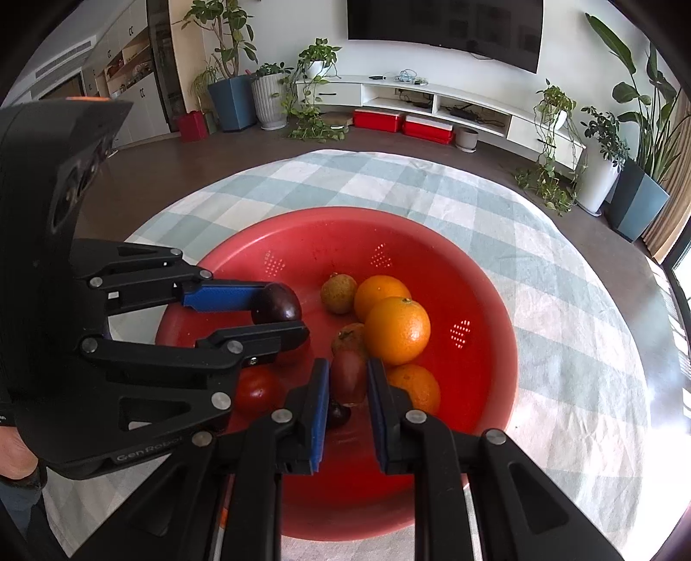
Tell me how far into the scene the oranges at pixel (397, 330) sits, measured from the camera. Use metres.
Estimated at 0.134 metres.
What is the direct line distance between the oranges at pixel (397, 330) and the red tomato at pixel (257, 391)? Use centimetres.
It's about 8.4 centimetres.
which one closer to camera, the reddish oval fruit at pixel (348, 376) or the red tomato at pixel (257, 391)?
Pretty sure it's the reddish oval fruit.
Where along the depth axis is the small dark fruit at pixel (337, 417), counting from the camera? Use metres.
Close to 0.137 metres.
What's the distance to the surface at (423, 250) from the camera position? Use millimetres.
170 millimetres, roughly.
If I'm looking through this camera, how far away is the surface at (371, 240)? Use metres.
0.189 metres from the camera.
